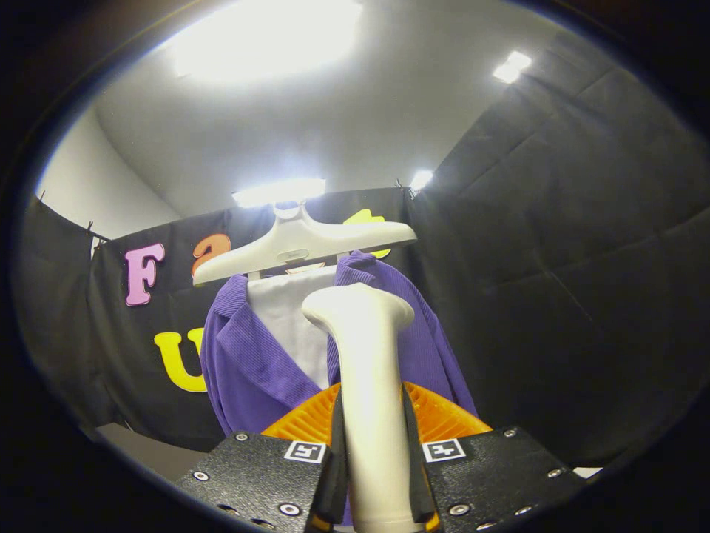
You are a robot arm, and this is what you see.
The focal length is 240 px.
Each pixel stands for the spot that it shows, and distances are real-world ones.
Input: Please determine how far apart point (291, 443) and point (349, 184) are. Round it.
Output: 100cm
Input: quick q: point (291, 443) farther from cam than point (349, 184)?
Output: no
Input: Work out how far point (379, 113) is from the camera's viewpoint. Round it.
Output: 85cm
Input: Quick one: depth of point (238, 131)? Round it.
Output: 82cm
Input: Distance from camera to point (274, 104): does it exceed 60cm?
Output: yes
